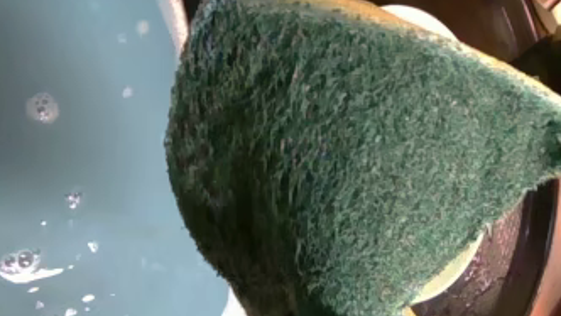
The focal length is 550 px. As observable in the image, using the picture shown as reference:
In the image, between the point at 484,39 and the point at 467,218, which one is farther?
the point at 484,39

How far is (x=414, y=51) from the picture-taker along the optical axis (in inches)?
3.12

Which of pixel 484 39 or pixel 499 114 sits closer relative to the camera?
pixel 499 114

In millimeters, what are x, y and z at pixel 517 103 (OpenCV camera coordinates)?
(37, -8, 81)

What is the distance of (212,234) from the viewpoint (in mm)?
95

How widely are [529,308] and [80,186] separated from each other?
375 mm

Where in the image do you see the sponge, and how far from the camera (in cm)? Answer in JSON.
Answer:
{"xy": [348, 163], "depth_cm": 8.1}

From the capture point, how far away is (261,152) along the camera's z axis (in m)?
0.086

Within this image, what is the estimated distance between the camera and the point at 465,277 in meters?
0.408

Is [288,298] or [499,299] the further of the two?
[499,299]

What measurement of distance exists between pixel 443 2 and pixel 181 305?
0.293 meters

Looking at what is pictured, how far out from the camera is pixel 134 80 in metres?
0.249

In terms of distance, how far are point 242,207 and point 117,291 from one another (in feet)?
0.553

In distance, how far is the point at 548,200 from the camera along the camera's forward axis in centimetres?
46.9

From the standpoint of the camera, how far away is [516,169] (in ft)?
0.272

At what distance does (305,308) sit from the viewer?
84 mm

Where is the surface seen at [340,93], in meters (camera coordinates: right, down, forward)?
(0.009, -0.009, 0.081)
